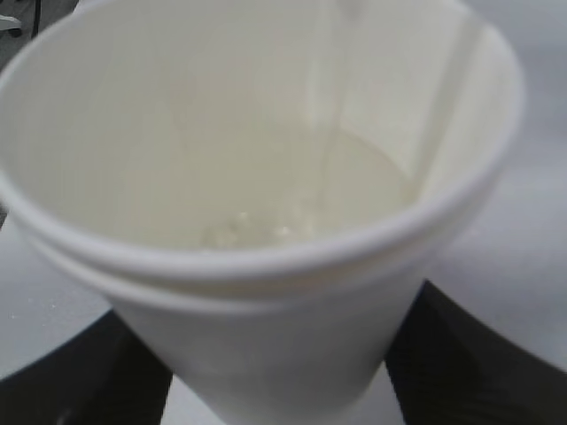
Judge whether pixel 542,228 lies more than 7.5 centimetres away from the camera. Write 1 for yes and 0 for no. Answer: 1
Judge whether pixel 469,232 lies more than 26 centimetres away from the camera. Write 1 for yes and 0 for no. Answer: 0
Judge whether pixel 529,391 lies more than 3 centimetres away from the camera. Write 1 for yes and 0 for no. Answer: 1
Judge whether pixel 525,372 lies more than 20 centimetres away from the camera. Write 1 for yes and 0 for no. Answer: 0
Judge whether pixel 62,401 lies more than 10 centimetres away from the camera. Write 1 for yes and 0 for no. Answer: 0
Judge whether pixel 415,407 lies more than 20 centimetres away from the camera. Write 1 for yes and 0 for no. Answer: 0
